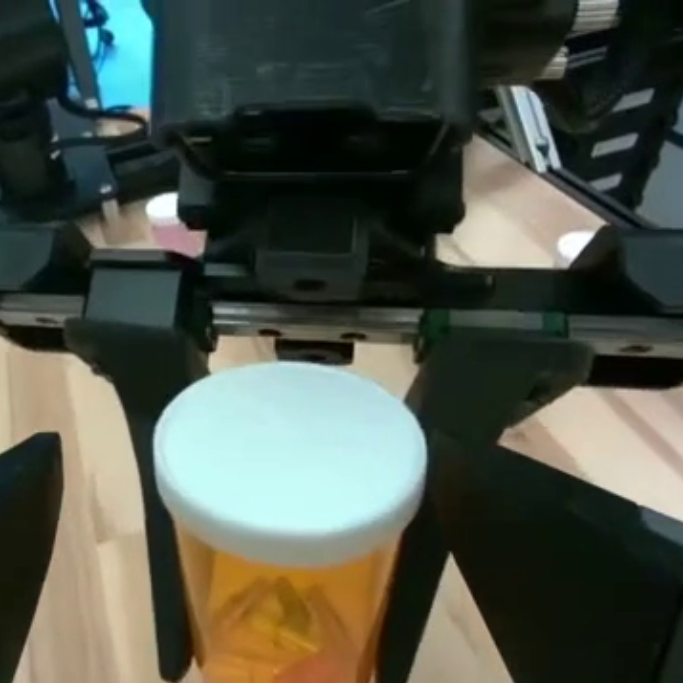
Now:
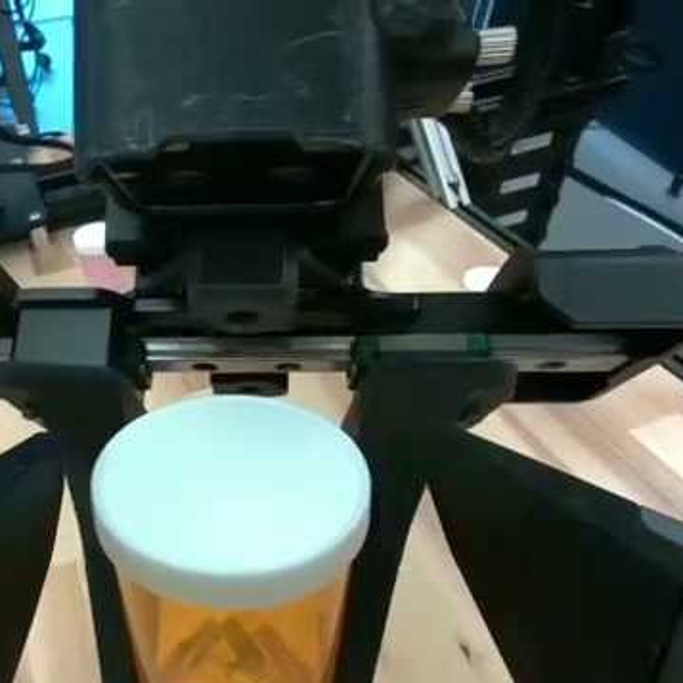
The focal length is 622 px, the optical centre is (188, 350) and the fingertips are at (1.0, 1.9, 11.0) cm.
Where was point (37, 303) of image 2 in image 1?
[109, 263]
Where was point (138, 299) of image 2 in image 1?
[207, 263]
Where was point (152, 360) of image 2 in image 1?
[218, 324]
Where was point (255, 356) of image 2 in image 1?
[321, 325]
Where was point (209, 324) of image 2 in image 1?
[275, 290]
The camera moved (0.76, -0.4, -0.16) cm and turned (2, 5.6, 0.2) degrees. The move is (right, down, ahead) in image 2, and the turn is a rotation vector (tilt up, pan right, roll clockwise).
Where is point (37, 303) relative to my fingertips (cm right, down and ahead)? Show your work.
In image 1: (109, 263)
Lens distortion: small
Corrected for the turn = (109, 263) rotated by (-2, -5.6, -0.2) degrees = (46, 284)
Parallax in y = 284 − 303 = -19 px
Pixels from centre = 284 − 350 = -66 px
Depth = (focal length × move down − pixels from centre × move ahead) ÷ parallax = (622 × (-0.4) − (-66) × (-0.16)) ÷ (-19) = (-248.8 − 10.56) ÷ (-19) = -259.36 ÷ (-19) = 13.7 cm
Right of the camera = (x − centre x) × depth ÷ focal length = (37 − 188) × 13.7 ÷ 622 = -3.3 cm
Down from the camera = (y − centre y) × depth ÷ focal length = (303 − 350) × 13.7 ÷ 622 = -1.0 cm
Offset = (right, down, depth) − fingertips = (-3.3, -1.0, 13.7) − (1.0, 1.9, 11.0) = (-4.3, -2.9, 2.7) cm
Between the fingers? no
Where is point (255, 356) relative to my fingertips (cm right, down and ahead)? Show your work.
In image 1: (321, 325)
Lens distortion: small
Corrected for the turn = (321, 325) rotated by (-2, -5.6, -0.2) degrees = (258, 347)
Parallax in y = 347 − 356 = -9 px, too small to triangulate
Depth by eye ≈ 14.3 cm
Right of the camera = (x − centre x) × depth ÷ focal length = (255 − 188) × 14.3 ÷ 622 = 1.5 cm
Down from the camera = (y − centre y) × depth ÷ focal length = (356 − 350) × 14.3 ÷ 622 = 0.1 cm
Offset = (right, down, depth) − fingertips = (1.5, 0.1, 14.3) − (1.0, 1.9, 11.0) = (0.5, -1.8, 3.3) cm
Between the fingers? no
